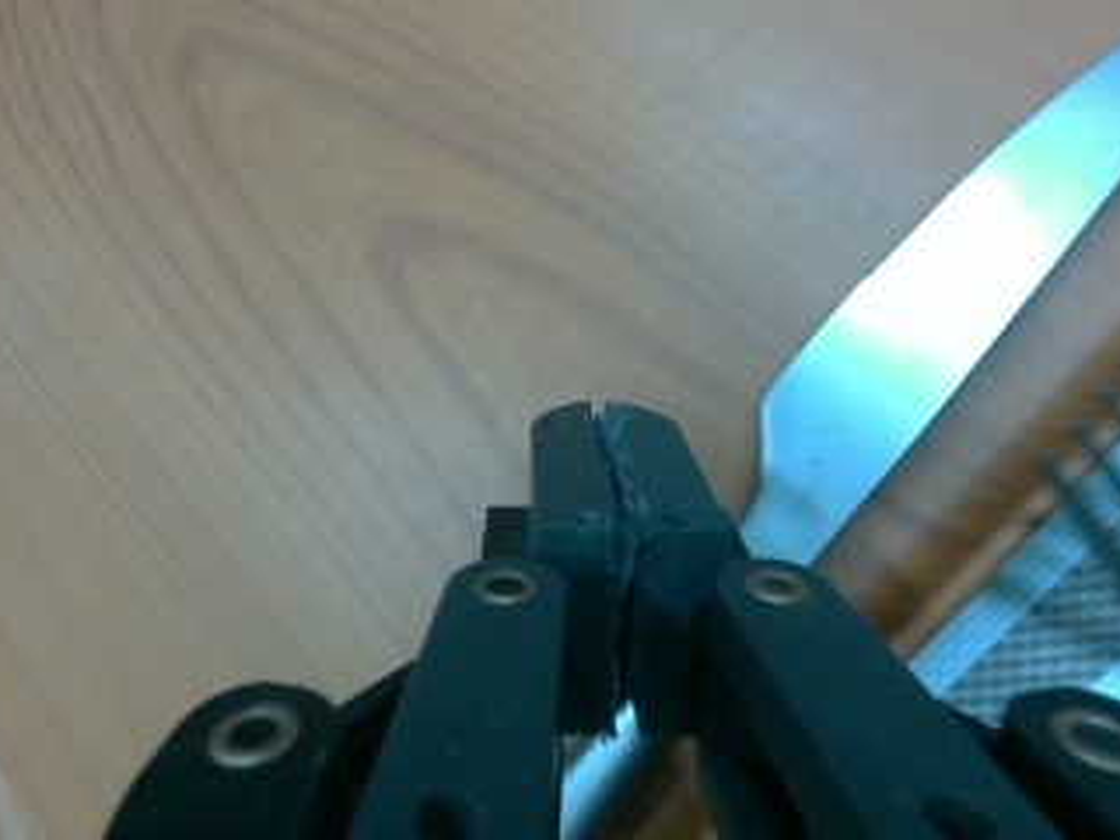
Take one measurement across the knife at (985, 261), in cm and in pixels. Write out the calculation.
Physical size ≈ 1.9 cm
Edges: (929, 214), (1028, 297)
Size in pixels = sqrt((1028 - 929)^2 + (297 - 214)^2) = 129 px
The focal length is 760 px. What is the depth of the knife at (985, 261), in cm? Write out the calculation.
Depth = focal length * physical size / size in pixels = 760 * 1.9 / 129 = 11.2 cm
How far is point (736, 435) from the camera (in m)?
0.121
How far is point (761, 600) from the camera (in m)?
0.067
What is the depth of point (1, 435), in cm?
17.5
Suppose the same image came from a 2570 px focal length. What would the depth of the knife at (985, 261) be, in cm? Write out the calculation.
Depth = focal length * physical size / size in pixels = 2570 * 1.9 / 129 = 37.9 cm
